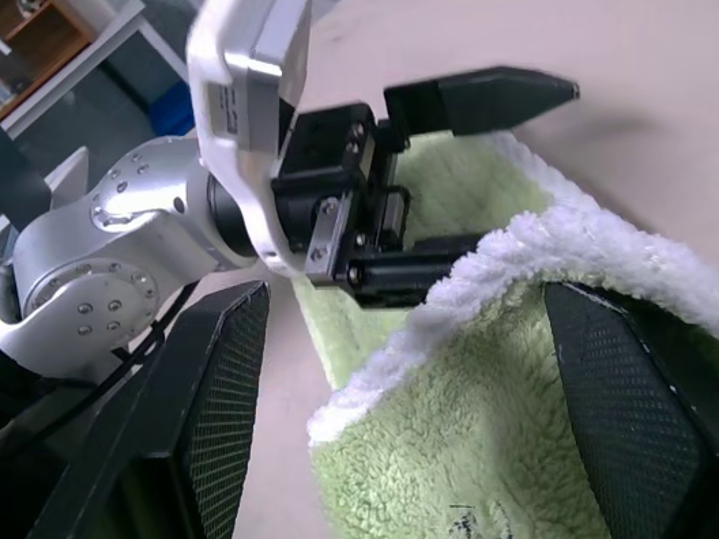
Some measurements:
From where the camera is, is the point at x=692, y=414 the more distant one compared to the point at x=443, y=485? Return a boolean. false
